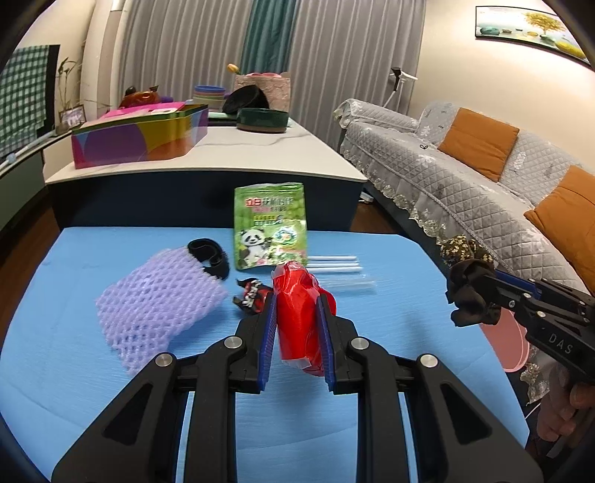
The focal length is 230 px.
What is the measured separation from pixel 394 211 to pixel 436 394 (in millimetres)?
1113

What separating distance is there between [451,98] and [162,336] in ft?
7.36

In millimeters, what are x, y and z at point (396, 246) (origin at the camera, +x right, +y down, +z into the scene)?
(181, 7, 391)

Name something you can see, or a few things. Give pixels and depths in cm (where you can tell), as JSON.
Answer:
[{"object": "blue mat", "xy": [112, 390]}, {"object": "low white-topped table", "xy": [260, 152], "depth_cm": 37.6}, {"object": "red-black wrapper", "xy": [251, 295], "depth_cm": 22.9}, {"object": "colourful tin box", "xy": [141, 138], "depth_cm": 26.4}, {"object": "green panda packet", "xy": [270, 227], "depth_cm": 31.1}, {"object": "crumpled red plastic bag", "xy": [298, 320], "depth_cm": 10.8}]

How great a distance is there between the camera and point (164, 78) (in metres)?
1.39

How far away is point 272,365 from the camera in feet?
0.62

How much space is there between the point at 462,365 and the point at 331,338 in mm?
257

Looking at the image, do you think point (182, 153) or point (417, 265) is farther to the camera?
point (417, 265)

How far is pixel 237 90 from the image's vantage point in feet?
2.05

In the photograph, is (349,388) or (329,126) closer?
(349,388)

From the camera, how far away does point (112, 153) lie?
0.859 feet

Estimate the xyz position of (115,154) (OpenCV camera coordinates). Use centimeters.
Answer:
(-29.8, -14.4, 26.4)

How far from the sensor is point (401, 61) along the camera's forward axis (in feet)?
5.36

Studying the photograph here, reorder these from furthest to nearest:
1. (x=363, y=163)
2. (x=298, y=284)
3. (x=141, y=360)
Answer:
(x=363, y=163) → (x=141, y=360) → (x=298, y=284)

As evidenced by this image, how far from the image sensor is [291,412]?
15.5 cm

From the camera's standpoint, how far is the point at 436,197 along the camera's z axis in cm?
76.7

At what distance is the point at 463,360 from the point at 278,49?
2248 mm

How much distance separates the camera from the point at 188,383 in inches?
2.38
